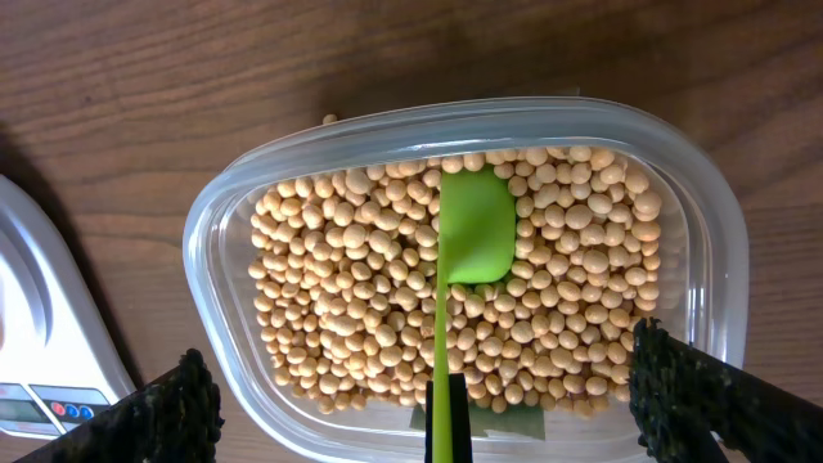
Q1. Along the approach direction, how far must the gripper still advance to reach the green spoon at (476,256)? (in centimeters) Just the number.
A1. 4.6

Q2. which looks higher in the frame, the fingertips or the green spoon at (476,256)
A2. the green spoon at (476,256)

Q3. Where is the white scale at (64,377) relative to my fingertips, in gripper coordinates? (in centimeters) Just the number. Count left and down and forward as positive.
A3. (+22.5, +12.9, +13.2)

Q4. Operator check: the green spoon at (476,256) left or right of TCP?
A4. right

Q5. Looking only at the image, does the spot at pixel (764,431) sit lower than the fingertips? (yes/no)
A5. yes

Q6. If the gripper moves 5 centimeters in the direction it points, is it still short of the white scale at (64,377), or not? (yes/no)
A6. yes

